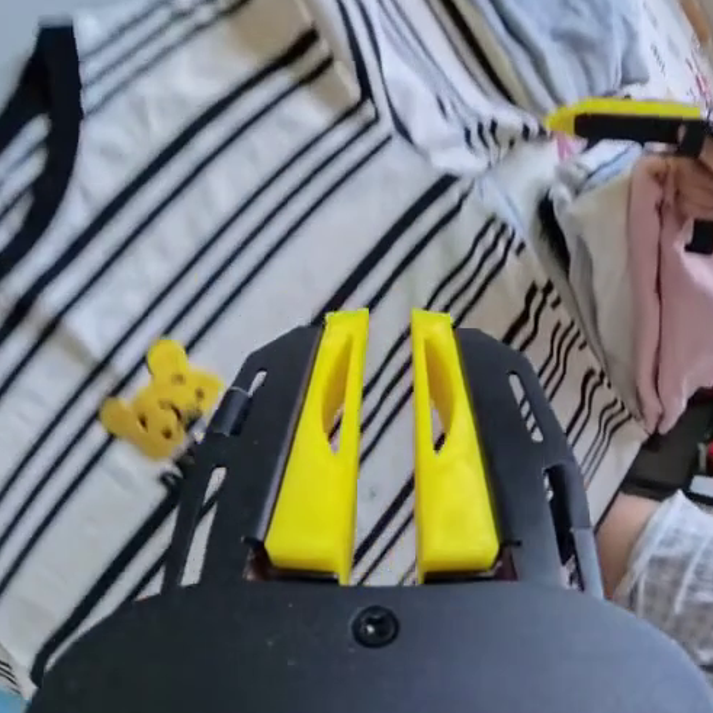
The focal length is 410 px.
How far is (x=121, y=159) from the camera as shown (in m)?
0.195

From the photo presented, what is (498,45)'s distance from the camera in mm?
284

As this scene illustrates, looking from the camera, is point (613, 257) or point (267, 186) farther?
point (613, 257)

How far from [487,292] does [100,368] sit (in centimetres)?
27.8

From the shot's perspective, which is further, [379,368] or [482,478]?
[379,368]

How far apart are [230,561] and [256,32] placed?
0.289 meters

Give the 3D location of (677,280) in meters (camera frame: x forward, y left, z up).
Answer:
(0.289, -0.286, 0.060)

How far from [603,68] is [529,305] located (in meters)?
0.305

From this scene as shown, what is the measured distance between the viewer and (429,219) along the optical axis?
27.9 centimetres

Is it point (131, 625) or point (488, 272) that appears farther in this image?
point (488, 272)

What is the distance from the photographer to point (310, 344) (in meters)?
0.106

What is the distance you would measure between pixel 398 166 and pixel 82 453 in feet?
0.906

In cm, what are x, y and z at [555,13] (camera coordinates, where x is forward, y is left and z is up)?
(29.6, -20.5, 35.5)

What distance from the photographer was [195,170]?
0.214 meters

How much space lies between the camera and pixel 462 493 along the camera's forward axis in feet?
0.239

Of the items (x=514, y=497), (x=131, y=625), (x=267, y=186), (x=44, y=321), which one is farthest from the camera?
(x=267, y=186)

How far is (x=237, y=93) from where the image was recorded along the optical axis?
216 millimetres

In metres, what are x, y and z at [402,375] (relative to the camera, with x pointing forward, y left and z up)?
(0.290, -0.033, -0.014)

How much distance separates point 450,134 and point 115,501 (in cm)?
34.4

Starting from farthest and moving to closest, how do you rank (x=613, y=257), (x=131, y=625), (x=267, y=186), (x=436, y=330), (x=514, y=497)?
1. (x=613, y=257)
2. (x=267, y=186)
3. (x=436, y=330)
4. (x=514, y=497)
5. (x=131, y=625)

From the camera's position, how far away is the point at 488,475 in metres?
0.075

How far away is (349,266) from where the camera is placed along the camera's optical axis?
26.3 cm

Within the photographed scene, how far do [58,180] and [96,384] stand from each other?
116 mm
